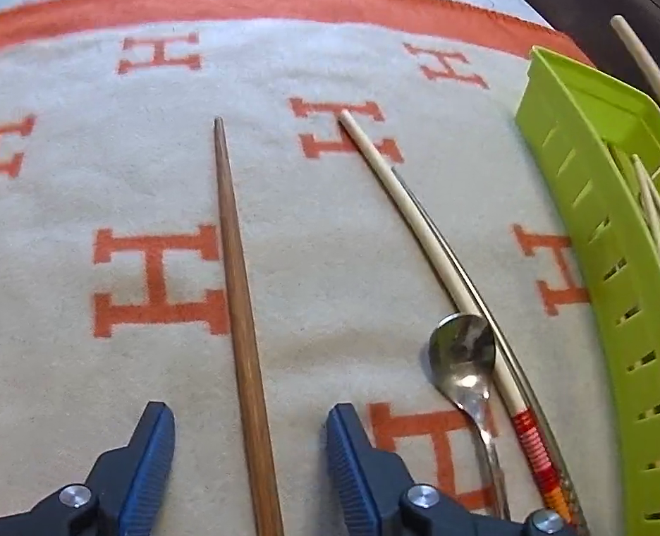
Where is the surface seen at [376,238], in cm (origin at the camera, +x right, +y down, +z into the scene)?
(1.8, -1.1, 16.6)

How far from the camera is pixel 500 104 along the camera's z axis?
0.238 metres

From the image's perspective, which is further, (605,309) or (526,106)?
(526,106)

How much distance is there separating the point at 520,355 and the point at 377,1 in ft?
0.885

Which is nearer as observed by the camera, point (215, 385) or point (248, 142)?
point (215, 385)

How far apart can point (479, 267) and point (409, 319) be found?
4.2 cm

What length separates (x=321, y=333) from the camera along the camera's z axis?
0.141 metres

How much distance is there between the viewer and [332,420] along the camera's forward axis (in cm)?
11.5

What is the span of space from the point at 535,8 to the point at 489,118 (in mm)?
808

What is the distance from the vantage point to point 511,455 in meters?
0.132

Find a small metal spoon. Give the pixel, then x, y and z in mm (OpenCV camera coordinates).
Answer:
[465,354], at (46, 28, 139)

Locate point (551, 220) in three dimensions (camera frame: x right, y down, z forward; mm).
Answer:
(110, -24, 193)

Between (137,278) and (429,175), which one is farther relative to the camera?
(429,175)

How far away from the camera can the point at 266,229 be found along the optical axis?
0.520ft

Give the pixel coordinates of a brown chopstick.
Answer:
(246, 347)

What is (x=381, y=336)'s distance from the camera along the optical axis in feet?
0.476

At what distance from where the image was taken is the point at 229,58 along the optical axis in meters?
0.213

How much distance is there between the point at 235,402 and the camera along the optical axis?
124mm

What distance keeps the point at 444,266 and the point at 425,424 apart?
0.060 m
